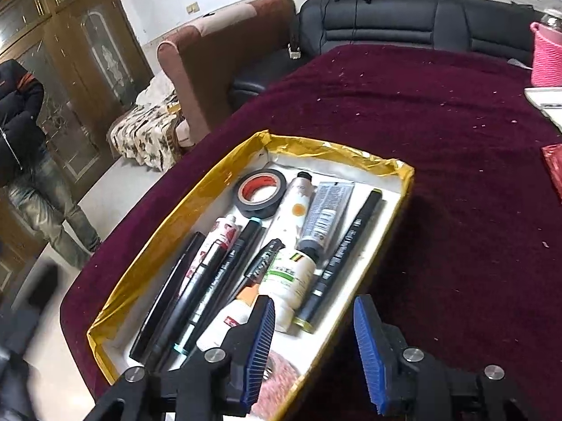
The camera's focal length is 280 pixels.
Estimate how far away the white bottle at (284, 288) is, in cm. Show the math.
Actual size ≈ 3.4 cm
Endpoints: (263, 278), (303, 298)
Size in the image = √((303 − 263)² + (298 − 278)²) = 45 px
Distance from the camera = focal length × actual size / size in the image = 280 × 3.4 / 45 = 21.2 cm
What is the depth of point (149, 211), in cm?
32.8
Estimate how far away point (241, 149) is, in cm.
29.1
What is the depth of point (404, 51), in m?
0.536
